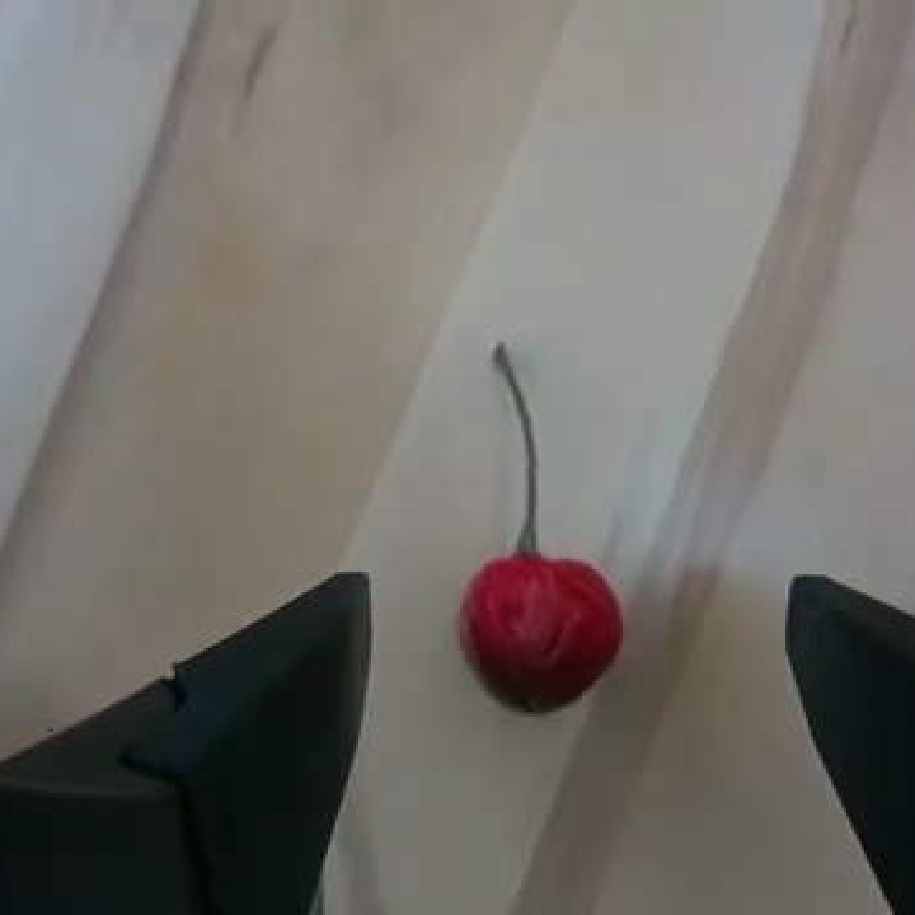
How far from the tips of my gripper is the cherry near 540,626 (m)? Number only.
0.007

